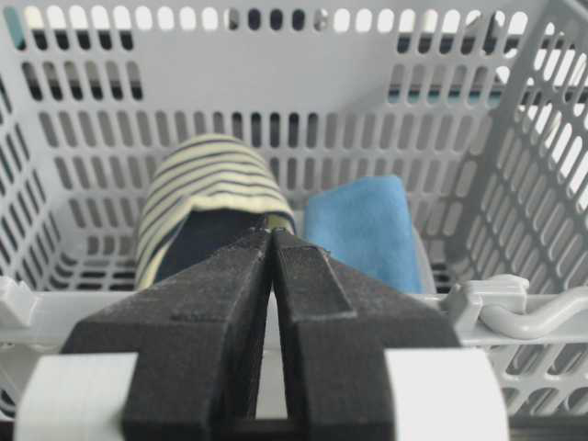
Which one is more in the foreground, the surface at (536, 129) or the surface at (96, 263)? surface at (536, 129)
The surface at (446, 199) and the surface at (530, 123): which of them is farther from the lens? surface at (446, 199)
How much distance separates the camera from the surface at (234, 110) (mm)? 506
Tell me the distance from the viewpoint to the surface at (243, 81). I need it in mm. 493
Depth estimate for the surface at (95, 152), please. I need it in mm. 519
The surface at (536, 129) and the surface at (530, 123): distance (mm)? 11
